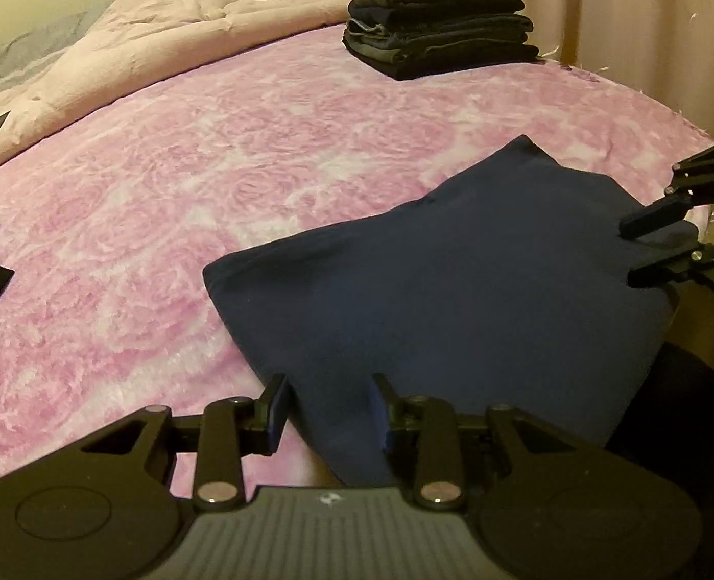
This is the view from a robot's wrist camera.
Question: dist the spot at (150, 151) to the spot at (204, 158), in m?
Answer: 0.121 meters.

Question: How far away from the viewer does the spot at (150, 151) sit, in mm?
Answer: 468 millimeters.

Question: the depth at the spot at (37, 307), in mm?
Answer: 271 millimeters.

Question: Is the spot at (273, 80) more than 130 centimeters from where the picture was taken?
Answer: No.

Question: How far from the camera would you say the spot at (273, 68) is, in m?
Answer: 0.678 meters.

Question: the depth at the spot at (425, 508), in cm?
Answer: 5.8 centimeters.

